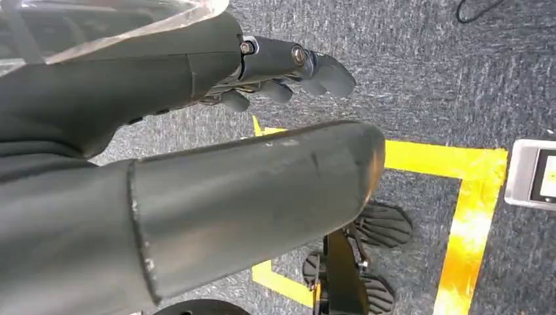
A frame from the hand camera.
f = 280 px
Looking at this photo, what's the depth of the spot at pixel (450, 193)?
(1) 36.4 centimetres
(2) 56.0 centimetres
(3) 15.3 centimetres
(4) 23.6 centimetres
2
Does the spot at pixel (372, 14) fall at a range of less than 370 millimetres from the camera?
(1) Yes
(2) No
2
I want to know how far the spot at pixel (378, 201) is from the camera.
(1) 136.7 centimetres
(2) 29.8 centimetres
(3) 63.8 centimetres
3
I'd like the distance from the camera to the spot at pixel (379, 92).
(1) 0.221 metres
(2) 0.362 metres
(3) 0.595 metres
3
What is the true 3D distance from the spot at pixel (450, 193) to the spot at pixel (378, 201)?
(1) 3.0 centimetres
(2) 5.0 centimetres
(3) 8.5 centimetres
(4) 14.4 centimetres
4
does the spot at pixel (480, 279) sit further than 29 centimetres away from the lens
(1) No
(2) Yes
2
